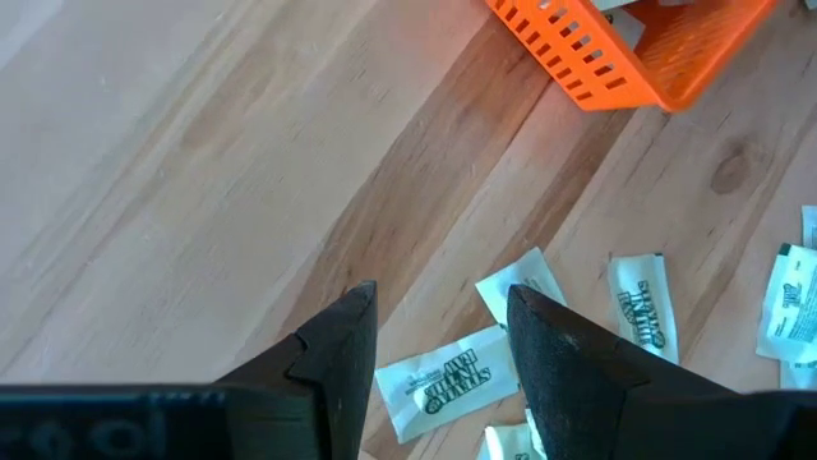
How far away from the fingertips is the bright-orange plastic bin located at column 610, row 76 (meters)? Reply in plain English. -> Around 0.117 metres, I'd say.
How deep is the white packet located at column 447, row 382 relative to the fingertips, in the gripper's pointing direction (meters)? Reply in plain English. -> 0.057 metres.
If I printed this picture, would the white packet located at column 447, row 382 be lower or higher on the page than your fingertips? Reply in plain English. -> In the picture, the white packet located at column 447, row 382 appears lower than the fingertips.
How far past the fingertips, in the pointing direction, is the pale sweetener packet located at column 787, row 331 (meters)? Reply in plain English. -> It's 0.096 metres.
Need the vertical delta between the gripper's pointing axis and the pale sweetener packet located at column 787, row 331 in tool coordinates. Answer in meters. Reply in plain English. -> Approximately 0.071 metres down.
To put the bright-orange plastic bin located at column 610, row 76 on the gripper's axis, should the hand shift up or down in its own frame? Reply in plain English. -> You'd move up.
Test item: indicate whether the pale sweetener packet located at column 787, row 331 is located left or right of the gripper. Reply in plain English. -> Hmm, right.
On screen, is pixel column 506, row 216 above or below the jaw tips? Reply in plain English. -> Pixel column 506, row 216 appears above the jaw tips in the image.
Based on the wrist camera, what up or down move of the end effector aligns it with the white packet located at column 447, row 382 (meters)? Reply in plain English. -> I'd say 0.071 metres down.
